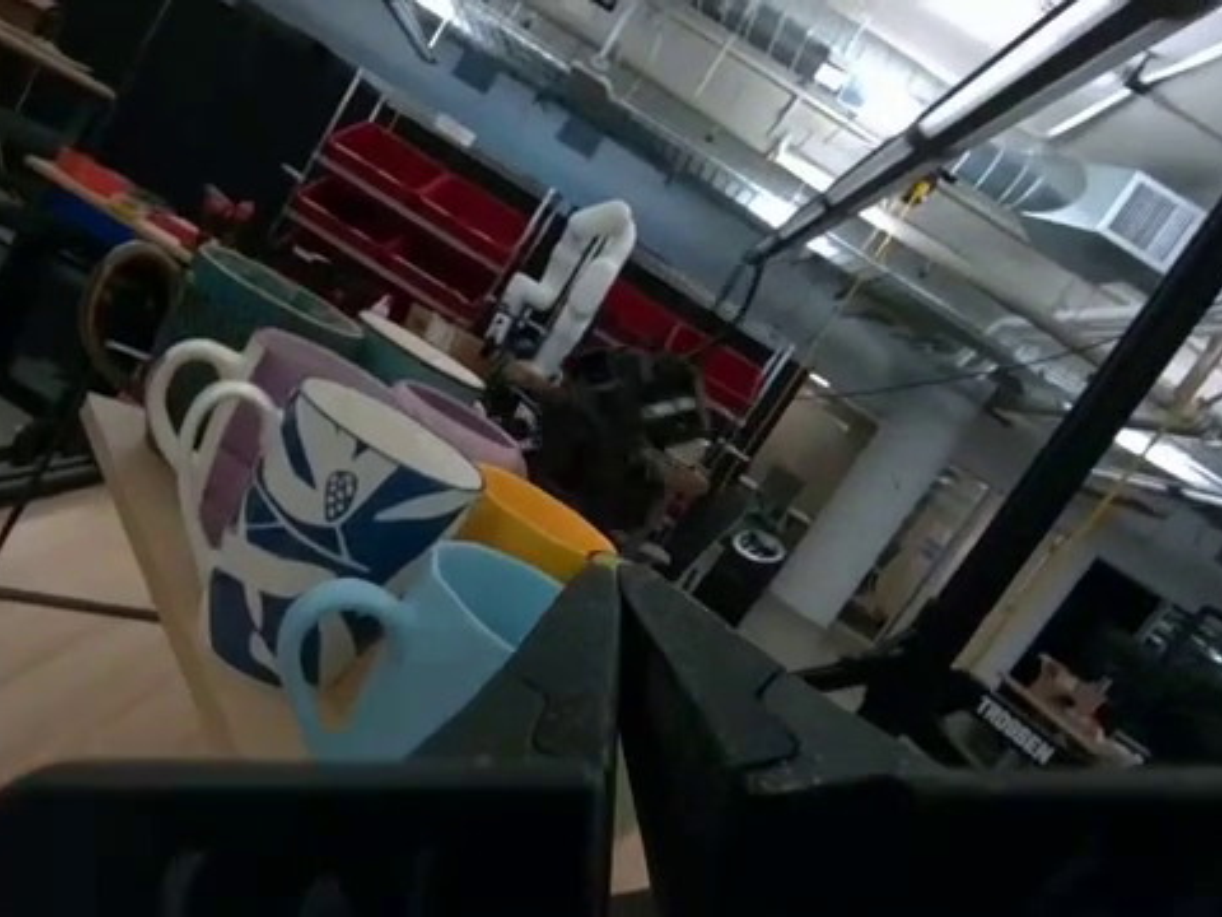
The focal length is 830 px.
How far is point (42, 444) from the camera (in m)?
2.525
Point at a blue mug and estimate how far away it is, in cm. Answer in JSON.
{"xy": [365, 487], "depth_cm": 29.3}
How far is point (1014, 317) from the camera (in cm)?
469.3
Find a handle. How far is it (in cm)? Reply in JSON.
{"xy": [194, 352], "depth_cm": 38.3}
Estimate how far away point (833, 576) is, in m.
4.917
